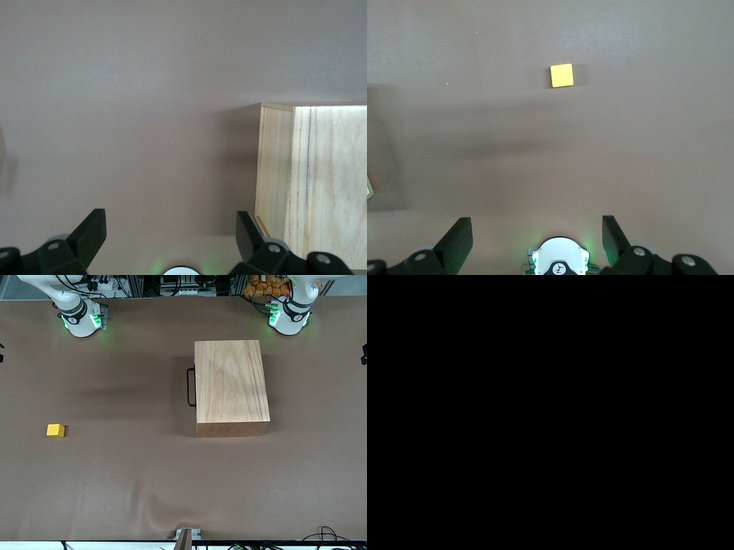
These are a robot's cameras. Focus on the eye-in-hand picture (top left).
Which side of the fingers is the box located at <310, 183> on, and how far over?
Right 25.2 cm.
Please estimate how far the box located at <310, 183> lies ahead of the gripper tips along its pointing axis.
26.3 cm.
